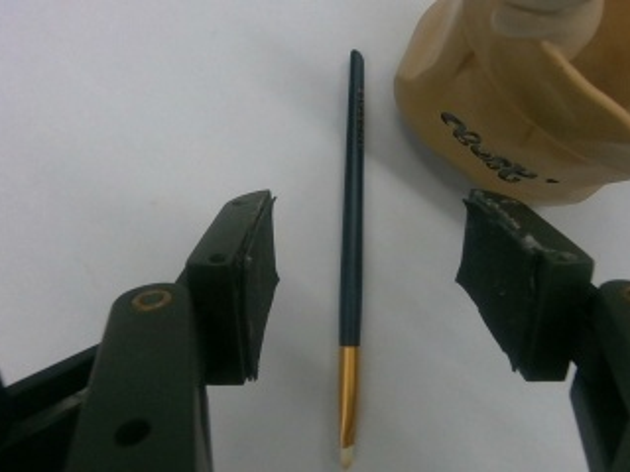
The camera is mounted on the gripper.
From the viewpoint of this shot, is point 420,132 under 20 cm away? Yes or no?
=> Yes
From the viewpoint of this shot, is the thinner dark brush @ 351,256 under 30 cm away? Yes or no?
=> Yes
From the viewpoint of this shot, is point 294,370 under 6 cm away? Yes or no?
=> No
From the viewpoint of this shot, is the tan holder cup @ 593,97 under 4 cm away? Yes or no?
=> No
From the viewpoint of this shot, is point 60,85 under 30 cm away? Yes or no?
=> Yes
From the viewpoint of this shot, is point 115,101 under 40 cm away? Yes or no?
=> Yes
